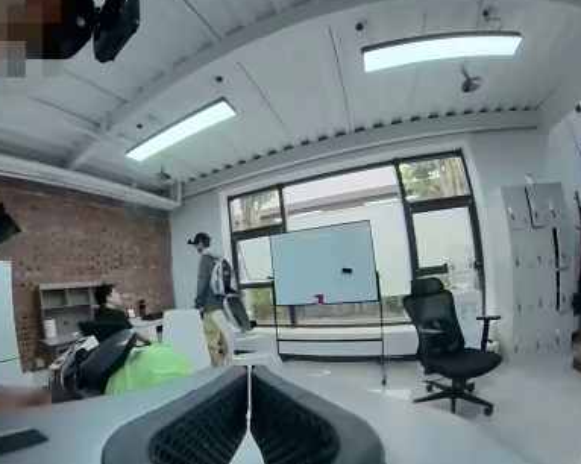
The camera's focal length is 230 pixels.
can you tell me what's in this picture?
it's a wide view of an office-like room with a brick wall, big windows, a whiteboard on a stand, some chairs and lockers, and two people over on the left side.

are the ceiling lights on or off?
the ceiling lights are on.

Please determine how far apart the spot at <213, 126> and the point @ <146, 364> are. Reply in plain English.
In the real scene, the spot at <213, 126> and the point @ <146, 364> are separated by 2.62 meters, point to point.

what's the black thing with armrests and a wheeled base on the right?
it's an office chair.

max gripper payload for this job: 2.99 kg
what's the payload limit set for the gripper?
2.99 kg

